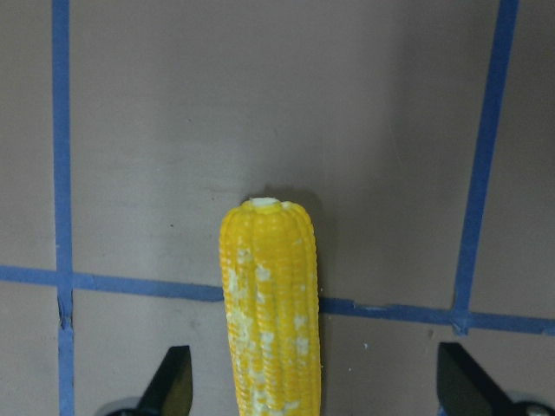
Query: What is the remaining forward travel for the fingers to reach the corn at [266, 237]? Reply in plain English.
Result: Ignoring sideways offset, the corn is ahead of the fingertips along the tool axis by 29 mm.
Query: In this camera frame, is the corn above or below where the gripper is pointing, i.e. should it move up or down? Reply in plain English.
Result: In the camera picture, the jaws need to travel toward the corn by going up.
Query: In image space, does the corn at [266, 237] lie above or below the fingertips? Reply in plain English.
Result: In the picture, the corn at [266, 237] is above the fingertips.
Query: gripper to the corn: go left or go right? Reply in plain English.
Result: Relative to my fingers, the corn is on my left.
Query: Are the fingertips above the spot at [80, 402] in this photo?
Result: Yes.
